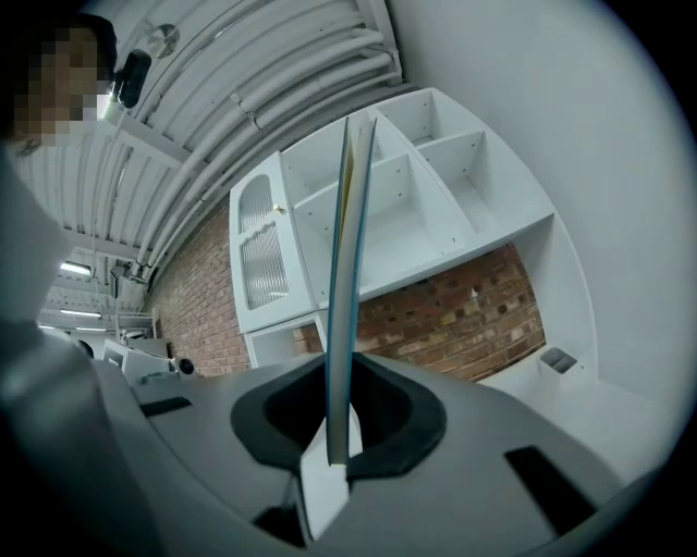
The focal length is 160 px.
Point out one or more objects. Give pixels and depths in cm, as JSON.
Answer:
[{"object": "book", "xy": [347, 271], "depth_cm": 7.9}]

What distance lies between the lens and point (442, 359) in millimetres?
543

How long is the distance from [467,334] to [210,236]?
6.194 feet

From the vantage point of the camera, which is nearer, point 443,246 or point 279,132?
point 443,246

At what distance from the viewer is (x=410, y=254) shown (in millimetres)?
587

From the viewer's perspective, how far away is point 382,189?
52.2 centimetres

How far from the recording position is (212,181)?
1.081 meters

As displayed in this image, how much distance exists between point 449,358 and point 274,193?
880 millimetres

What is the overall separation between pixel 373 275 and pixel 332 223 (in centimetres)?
26.0

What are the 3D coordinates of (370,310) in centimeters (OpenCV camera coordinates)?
(9.6, 14.9, 66.1)

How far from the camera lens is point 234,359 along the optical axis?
2.928 feet

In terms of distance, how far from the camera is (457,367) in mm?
517

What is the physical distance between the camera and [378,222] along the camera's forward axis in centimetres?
64.4

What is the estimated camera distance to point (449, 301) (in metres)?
0.569

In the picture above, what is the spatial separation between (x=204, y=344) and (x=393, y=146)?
1.778 meters

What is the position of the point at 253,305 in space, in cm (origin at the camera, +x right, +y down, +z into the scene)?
(-29.8, 9.8, 47.5)

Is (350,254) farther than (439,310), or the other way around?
(439,310)

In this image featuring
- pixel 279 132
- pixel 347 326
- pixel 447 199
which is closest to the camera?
pixel 347 326
